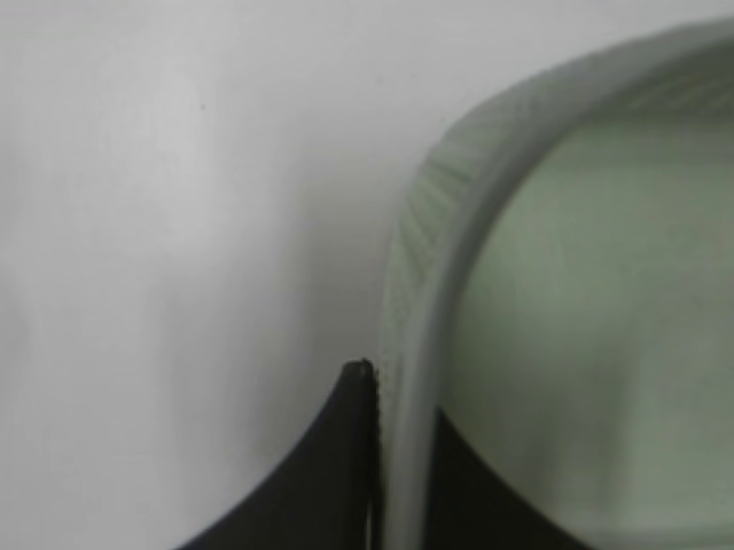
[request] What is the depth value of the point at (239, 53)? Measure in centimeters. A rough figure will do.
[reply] I'd say 20 centimeters.
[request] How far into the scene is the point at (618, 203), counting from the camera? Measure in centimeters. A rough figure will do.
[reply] Looks like 18 centimeters.
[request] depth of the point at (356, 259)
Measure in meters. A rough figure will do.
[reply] Maybe 0.22 meters.
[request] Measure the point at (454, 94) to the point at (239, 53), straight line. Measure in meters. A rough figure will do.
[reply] Around 0.08 meters.
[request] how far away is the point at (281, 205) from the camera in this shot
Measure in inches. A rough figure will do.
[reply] 8 inches.
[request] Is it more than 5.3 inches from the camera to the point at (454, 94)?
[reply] Yep
